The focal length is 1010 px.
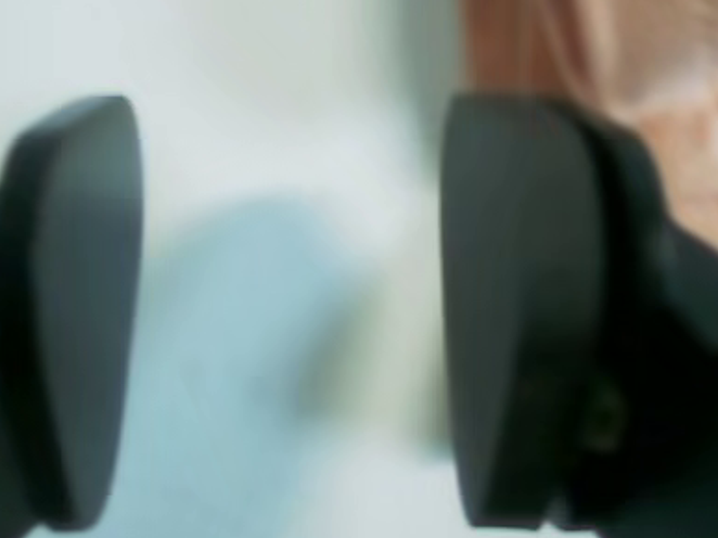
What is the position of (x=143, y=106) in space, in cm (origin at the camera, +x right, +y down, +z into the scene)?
(-3.3, -2.5, 15.0)

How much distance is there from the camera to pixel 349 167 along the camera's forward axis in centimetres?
15.1

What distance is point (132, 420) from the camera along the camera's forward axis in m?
0.152

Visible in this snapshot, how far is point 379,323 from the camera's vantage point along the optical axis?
5.97 inches

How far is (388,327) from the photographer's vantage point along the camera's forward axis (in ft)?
0.497

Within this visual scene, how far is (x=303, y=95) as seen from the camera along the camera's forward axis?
15.1 cm

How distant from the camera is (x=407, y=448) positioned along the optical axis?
15.2cm

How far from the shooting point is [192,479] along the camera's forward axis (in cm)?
15.3

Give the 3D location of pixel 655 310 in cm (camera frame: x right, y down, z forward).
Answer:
(2.4, 0.3, 8.5)

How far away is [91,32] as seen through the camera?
150 mm

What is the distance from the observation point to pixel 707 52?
0.435ft

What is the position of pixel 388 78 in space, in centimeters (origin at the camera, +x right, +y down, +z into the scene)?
(0.4, -2.9, 15.0)
